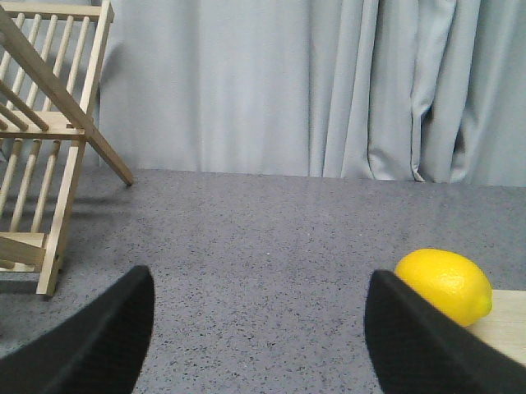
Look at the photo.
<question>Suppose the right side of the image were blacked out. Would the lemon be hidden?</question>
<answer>yes</answer>
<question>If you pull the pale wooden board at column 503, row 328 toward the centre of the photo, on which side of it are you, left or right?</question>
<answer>left</answer>
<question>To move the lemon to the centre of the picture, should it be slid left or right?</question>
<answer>left</answer>
